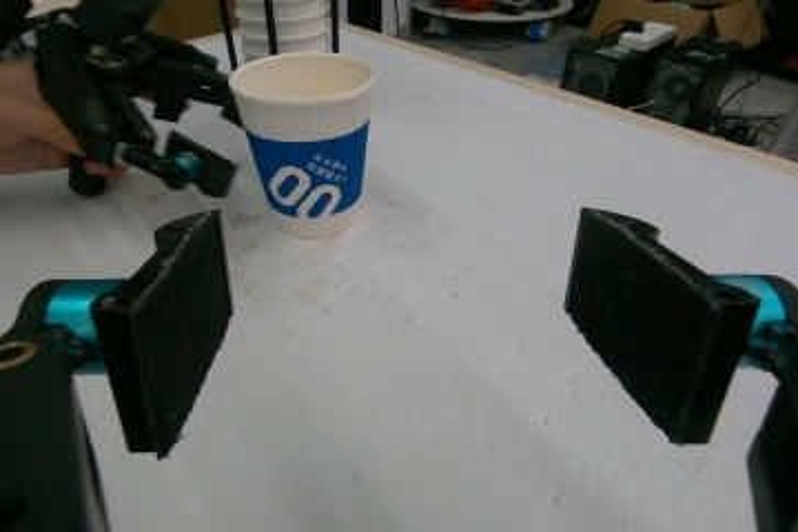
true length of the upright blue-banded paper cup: 11 centimeters.
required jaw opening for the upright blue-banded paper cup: 6 centimeters.
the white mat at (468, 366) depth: 22 centimeters.
